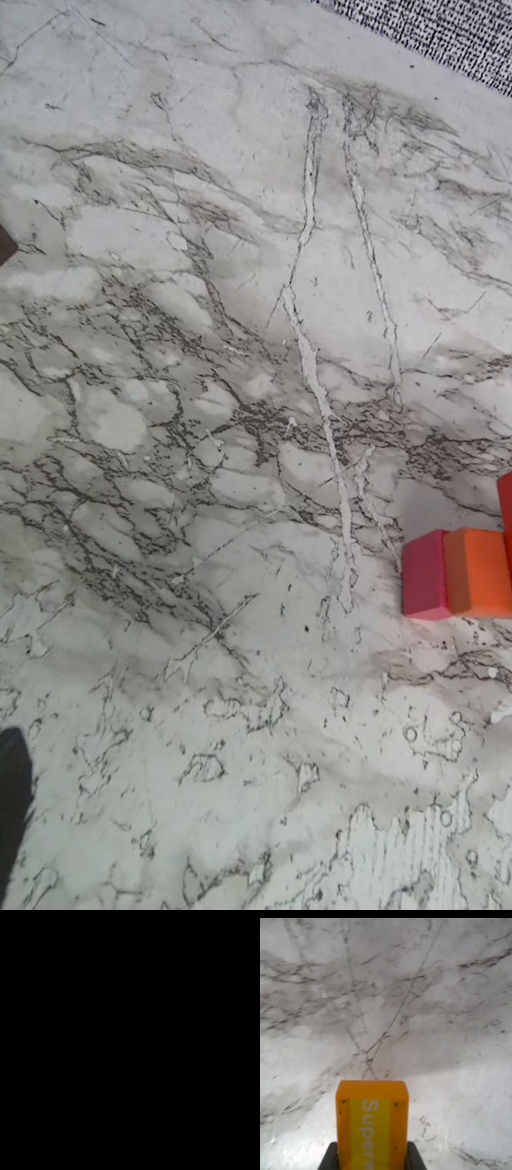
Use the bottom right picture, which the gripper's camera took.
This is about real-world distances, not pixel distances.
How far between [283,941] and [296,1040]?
54 mm

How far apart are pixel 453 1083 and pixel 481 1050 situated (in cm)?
2.5

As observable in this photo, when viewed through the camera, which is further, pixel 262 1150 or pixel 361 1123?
pixel 262 1150

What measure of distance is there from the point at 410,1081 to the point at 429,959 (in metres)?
0.068

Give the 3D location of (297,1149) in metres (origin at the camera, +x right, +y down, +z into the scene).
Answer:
(-0.060, 0.067, 0.135)

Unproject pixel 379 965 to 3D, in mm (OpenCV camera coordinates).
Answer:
(-4, -42, 114)

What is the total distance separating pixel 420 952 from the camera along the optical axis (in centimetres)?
11.3

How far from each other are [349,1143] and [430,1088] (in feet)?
0.221

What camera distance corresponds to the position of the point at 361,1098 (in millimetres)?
73

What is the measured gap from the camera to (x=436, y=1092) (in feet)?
0.424

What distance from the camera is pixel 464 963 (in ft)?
0.377

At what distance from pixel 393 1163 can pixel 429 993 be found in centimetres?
8.3

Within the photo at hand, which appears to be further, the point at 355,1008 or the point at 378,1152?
the point at 355,1008

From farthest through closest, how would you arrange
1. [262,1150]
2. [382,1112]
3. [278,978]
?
[262,1150], [278,978], [382,1112]

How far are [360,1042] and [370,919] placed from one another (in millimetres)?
65

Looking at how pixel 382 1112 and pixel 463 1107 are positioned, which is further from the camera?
pixel 463 1107

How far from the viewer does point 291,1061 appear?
123mm

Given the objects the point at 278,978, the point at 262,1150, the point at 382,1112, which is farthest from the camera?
the point at 262,1150

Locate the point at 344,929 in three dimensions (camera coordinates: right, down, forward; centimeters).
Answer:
(-2.3, -5.9, 10.9)

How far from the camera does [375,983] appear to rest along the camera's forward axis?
0.115m

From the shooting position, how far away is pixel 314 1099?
0.422 ft

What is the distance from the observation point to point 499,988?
118mm

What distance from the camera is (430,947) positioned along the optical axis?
113 mm
